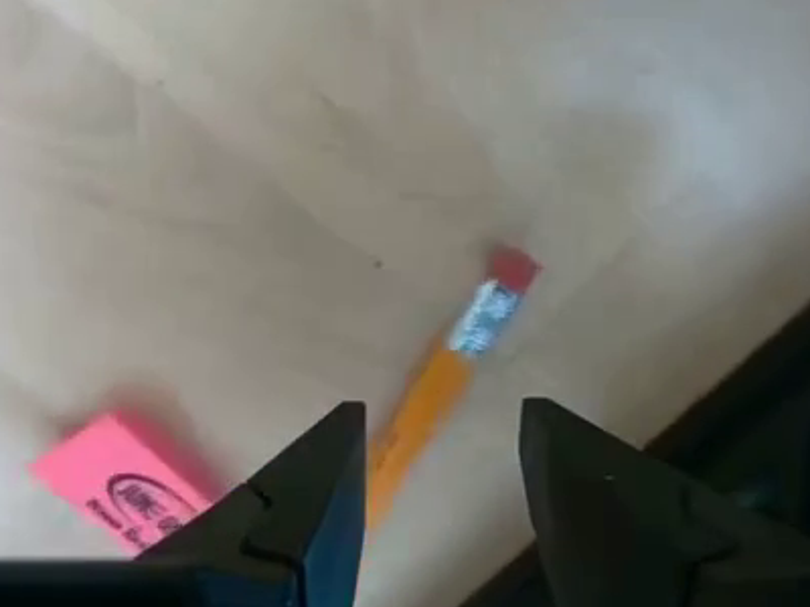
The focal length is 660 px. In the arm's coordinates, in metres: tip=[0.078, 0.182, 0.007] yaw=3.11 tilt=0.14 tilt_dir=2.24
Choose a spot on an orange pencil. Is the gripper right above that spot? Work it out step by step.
Orange pencil: at (438, 389)
Spot straight below the gripper: (424, 362)
Offset right in the image ≈ 0.003 m
Offset up in the image ≈ -0.006 m
Image right, in the arm's axes = (cos(yaw), sin(yaw)) = (cos(3.11), sin(3.11)) = (-1.000, 0.032)
Image up, in the arm's axes = (-sin(yaw), cos(yaw)) = (-0.032, -1.000)
Move = offset right × image right + offset up × image up = 0.003 × (-1.000, 0.032) + (-0.006) × (-0.032, -1.000) = (-0.003, 0.006) m
Goal = tip + move = (0.078, 0.182) + (-0.003, 0.006) = (0.075, 0.188) m
Length of the move = √((-0.003)² + 0.006²) = 0.007 m
Lined up (within 0.02 m)? 0.007 < 0.02, so yes
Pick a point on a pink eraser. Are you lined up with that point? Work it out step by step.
Pink eraser: at (108, 472)
Spot straight below the gripper: (424, 362)
Offset right in the image ≈ -0.062 m
Offset up in the image ≈ -0.021 m
Image right, in the arm's axes = (cos(yaw), sin(yaw)) = (cos(3.11), sin(3.11)) = (-1.000, 0.032)
Image up, in the arm's axes = (-sin(yaw), cos(yaw)) = (-0.032, -1.000)
Move = offset right × image right + offset up × image up = -0.062 × (-1.000, 0.032) + (-0.021) × (-0.032, -1.000) = (0.063, 0.019) m
Goal = tip + move = (0.078, 0.182) + (0.063, 0.019) = (0.141, 0.201) m
Length of the move = √(0.063² + 0.019²) = 0.066 m
Lined up (within 0.02 m)? 0.066 ≥ 0.02, so no
